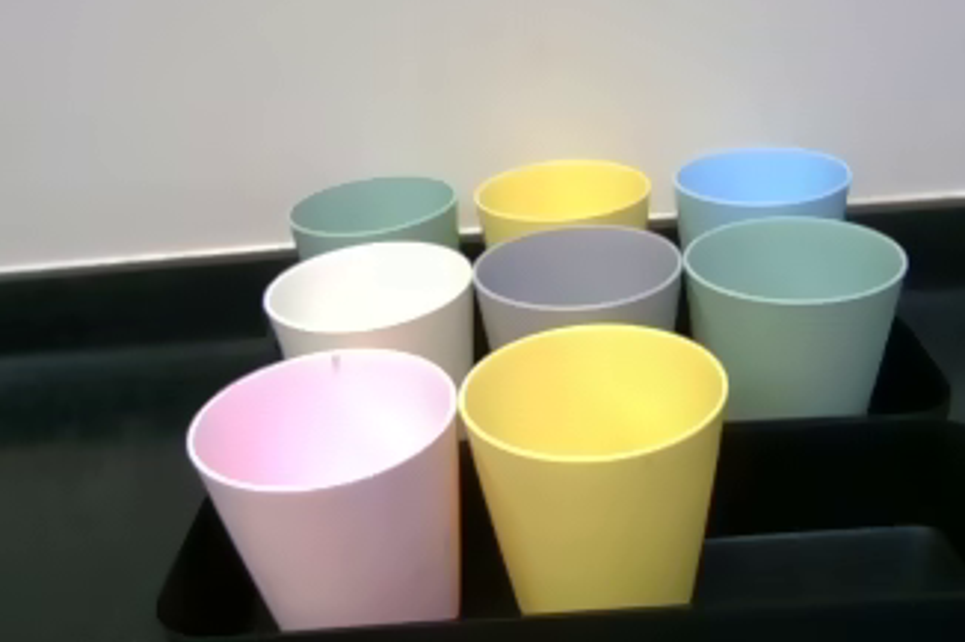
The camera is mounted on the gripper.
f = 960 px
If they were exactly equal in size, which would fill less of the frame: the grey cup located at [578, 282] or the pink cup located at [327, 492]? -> the grey cup
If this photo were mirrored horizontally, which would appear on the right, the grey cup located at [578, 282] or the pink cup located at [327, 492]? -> the pink cup
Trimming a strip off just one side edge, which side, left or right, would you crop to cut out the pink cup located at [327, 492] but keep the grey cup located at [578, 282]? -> left
